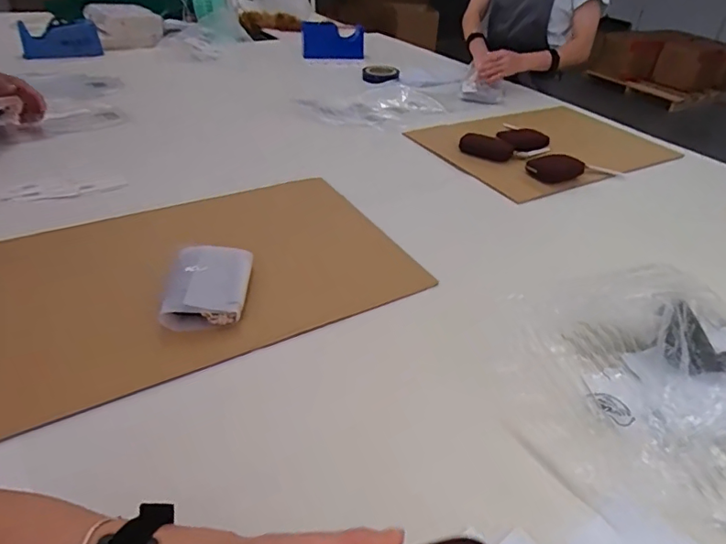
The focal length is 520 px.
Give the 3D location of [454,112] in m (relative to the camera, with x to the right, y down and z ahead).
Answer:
(0.233, -0.406, 1.298)

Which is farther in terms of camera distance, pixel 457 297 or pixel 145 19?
pixel 145 19

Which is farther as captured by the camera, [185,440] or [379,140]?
[379,140]

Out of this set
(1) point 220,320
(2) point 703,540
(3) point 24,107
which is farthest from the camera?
(3) point 24,107

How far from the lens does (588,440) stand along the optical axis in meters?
0.504

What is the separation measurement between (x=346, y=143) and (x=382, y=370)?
689 mm

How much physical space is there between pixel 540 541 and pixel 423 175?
2.419ft

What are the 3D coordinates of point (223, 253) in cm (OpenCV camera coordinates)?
(-18.6, -2.5, 70.0)

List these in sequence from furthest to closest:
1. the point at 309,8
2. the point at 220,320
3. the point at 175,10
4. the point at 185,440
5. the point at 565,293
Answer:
the point at 309,8
the point at 175,10
the point at 565,293
the point at 220,320
the point at 185,440

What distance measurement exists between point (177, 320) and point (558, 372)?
17.77 inches

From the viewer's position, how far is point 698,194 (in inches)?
38.91

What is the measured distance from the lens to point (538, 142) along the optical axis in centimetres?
111.6

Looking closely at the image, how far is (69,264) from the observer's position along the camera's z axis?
30.76 inches

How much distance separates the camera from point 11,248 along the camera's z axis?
75.1cm

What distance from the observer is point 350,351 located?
63.1 centimetres

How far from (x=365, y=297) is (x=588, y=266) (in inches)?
13.07

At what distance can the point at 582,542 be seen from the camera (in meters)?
0.440

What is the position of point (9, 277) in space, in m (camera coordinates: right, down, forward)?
(-0.491, 0.008, 0.745)

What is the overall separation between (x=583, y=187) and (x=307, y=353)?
2.237ft

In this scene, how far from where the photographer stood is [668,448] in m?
0.495

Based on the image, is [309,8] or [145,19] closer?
[145,19]

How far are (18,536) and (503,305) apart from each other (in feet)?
1.758

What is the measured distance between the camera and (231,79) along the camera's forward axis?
56.83 inches
